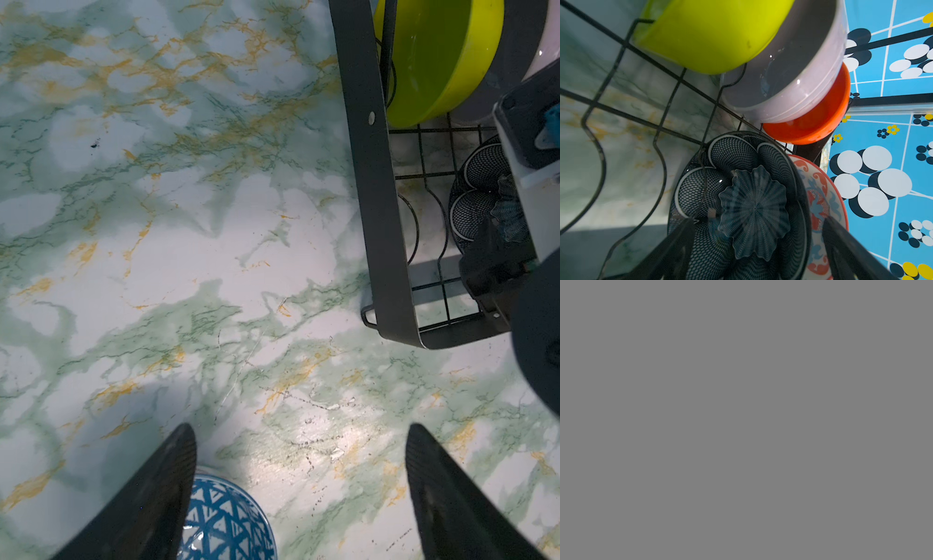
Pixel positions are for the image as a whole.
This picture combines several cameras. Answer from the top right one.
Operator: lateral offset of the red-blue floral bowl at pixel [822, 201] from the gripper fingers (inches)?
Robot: 2.9 right
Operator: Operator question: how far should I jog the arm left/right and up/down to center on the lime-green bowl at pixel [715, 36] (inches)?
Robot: 0.7 left; 3.7 up
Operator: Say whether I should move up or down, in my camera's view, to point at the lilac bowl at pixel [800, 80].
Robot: up
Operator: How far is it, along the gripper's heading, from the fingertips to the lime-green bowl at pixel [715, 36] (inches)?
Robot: 0.9
